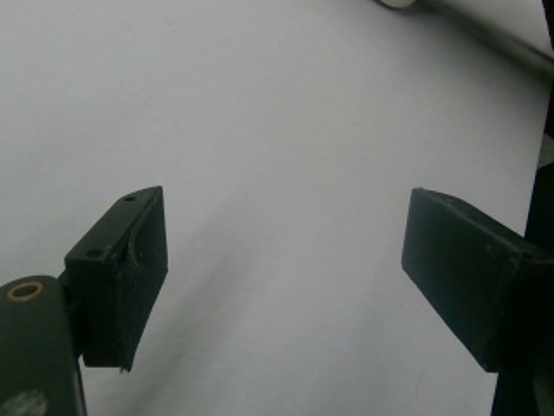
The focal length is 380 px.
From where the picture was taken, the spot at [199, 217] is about 0.169 meters away.
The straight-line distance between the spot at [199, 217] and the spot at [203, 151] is 0.038 meters.
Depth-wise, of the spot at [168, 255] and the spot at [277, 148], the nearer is the spot at [168, 255].
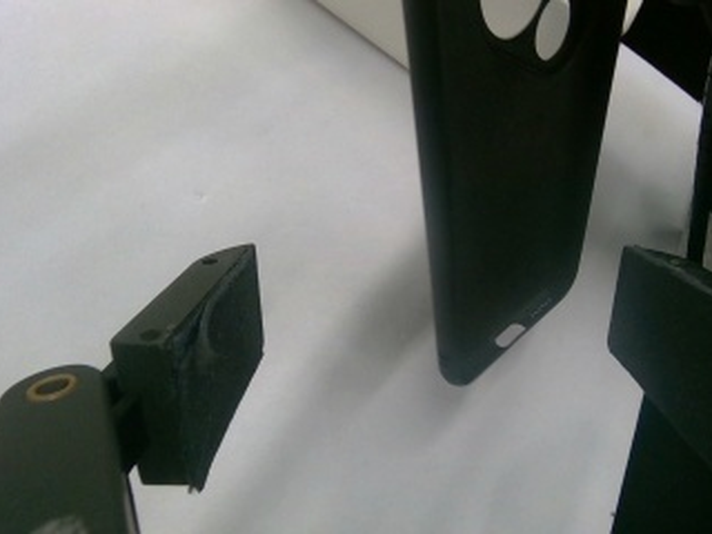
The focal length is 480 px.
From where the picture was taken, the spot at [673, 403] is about 0.082 meters away.
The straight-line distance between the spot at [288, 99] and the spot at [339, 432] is 0.183 meters.
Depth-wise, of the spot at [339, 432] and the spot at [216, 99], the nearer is the spot at [339, 432].
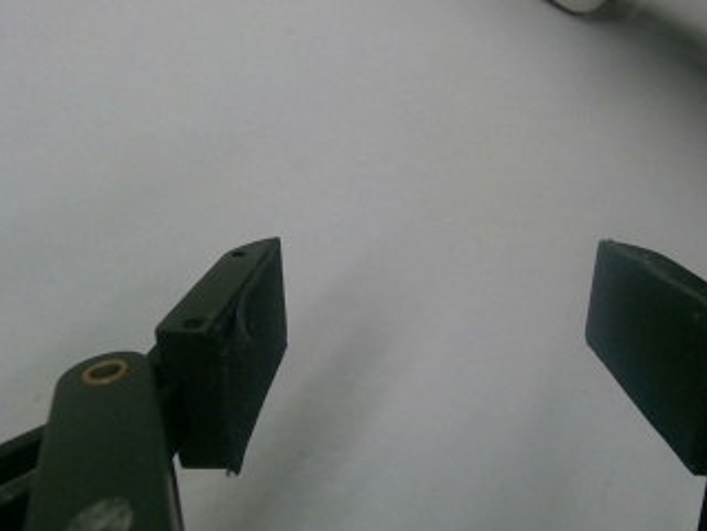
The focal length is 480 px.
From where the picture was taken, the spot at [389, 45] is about 0.250 meters away.
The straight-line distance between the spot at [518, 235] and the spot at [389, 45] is 0.124 meters.
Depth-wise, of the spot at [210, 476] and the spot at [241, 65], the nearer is the spot at [210, 476].
